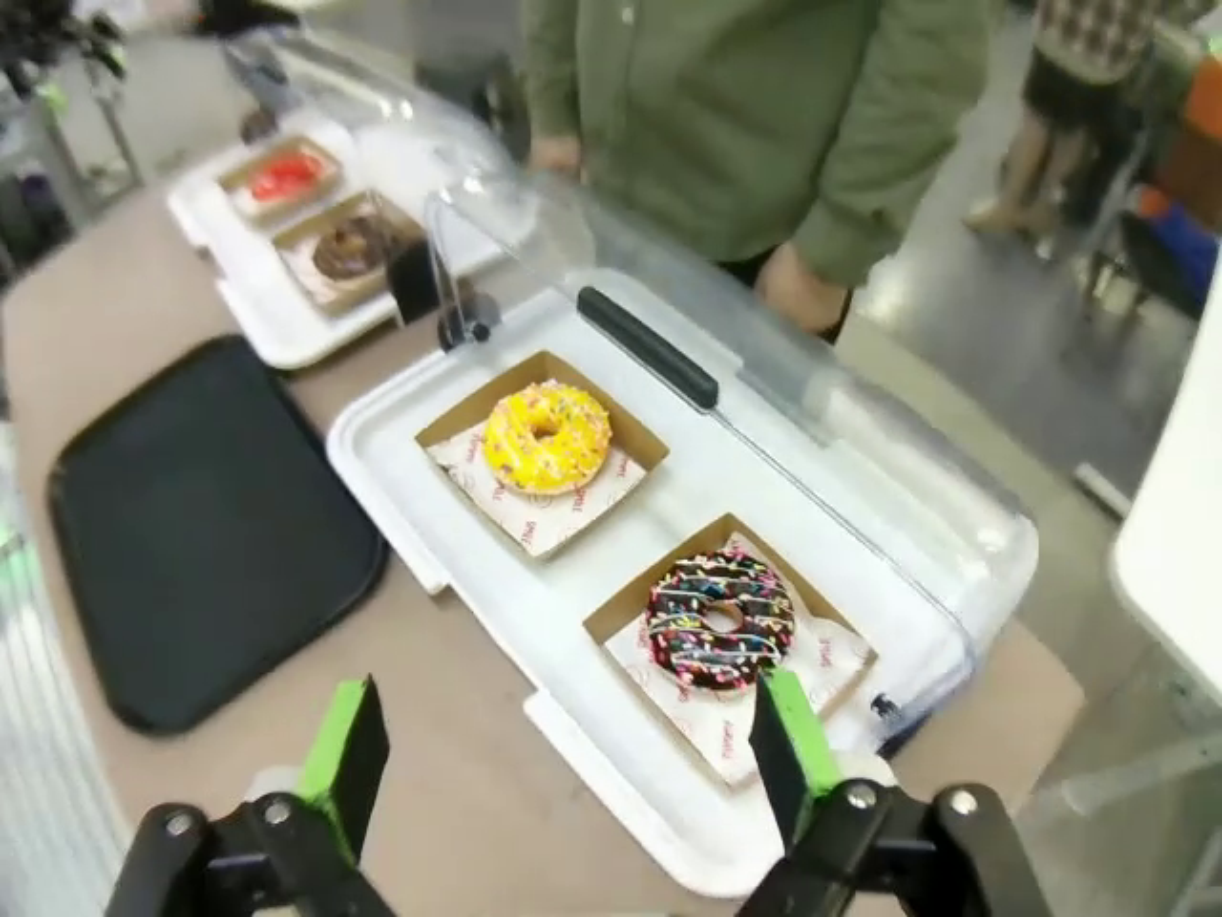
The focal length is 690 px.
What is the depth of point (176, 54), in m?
2.754
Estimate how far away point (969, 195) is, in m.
2.060
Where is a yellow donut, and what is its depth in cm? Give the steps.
Location: (548, 430)
Opposite edges: (486, 432), (608, 441)
Size in pixels = sqrt((608 - 486)^2 + (441 - 432)^2) = 122 px
Physical size ≈ 8.8 cm
Distance from the camera = focal length * physical size / size in pixels = 690 * 8.8 / 122 = 49.8 cm
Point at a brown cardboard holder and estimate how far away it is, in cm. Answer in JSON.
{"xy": [634, 438], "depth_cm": 49.8}
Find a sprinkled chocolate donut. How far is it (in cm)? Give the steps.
Location: (728, 581)
Opposite edges: (646, 621), (793, 621)
Size in pixels = 793 - 646 = 147 px
Physical size ≈ 9.0 cm
Distance from the camera = focal length * physical size / size in pixels = 690 * 9.0 / 147 = 42.2 cm
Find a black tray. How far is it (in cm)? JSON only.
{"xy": [218, 545], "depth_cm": 48.3}
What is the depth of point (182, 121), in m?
2.610
